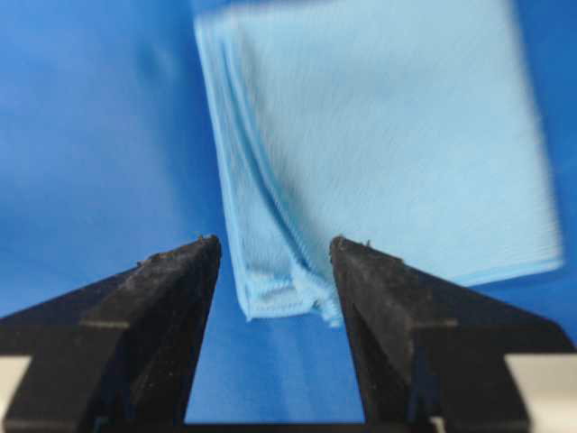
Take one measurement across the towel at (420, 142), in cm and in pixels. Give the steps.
Actual span ~ 15.5 cm
Edges: (220, 175), (538, 124)
Span in pixels = sqrt((538 - 220)**2 + (175 - 124)**2) = 322 px
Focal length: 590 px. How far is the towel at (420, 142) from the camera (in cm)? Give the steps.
Distance = focal length * actual span / span in pixels = 590 * 15.5 / 322 = 28.4 cm
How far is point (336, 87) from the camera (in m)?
0.28
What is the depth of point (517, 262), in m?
0.27
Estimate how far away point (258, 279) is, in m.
0.27
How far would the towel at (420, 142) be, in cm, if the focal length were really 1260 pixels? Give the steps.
Distance = focal length * actual span / span in pixels = 1260 * 15.5 / 322 = 60.7 cm
